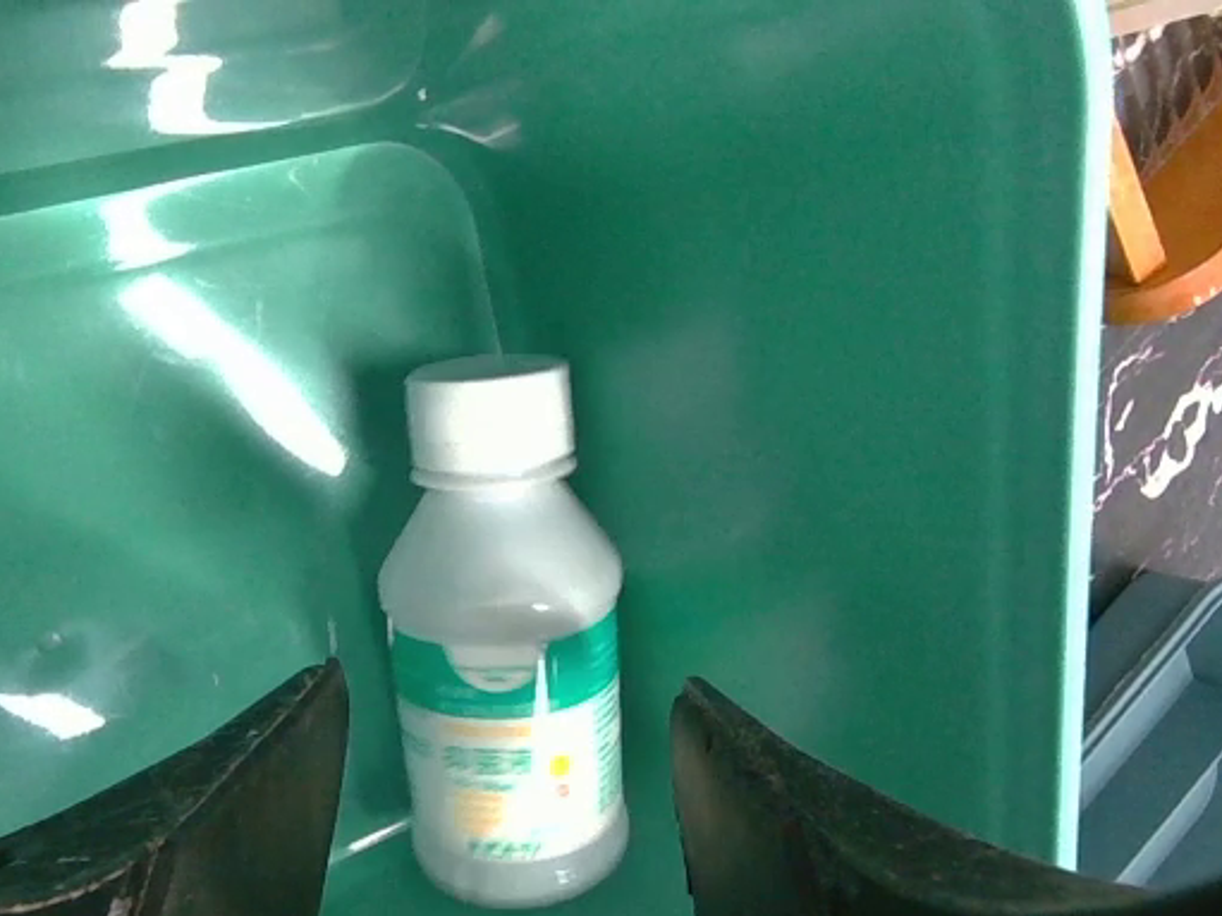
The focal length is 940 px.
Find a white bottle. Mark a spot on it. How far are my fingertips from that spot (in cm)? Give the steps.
Where the fingertips would meet: at (502, 700), depth ≈ 14.9 cm
White bottle: at (500, 575), depth ≈ 17.1 cm
Ahead = object depth - fingertip depth = 17.1 - 14.9 = 2.2 cm
Right of the fingertips ≈ 0.0 cm
Down from the fingertips ≈ -2.0 cm
Distance = √(ahead² + right² + down²) = √(2.2² + 0.0² + (-2.0)²) = 3.0 cm
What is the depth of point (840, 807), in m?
0.092
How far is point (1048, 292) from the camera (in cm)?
9.1
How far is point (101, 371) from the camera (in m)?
0.161
